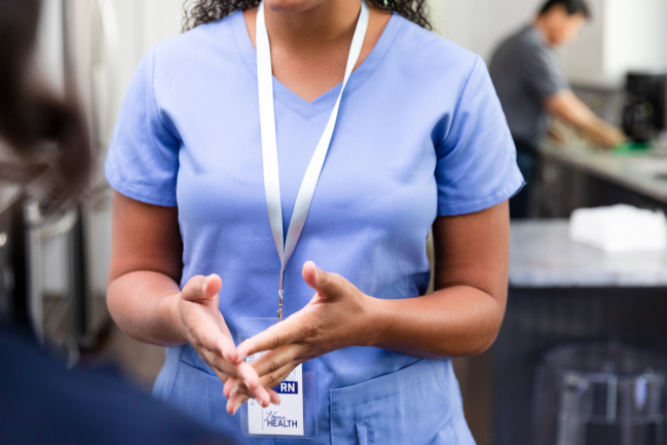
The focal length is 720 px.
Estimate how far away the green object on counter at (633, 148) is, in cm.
396.1
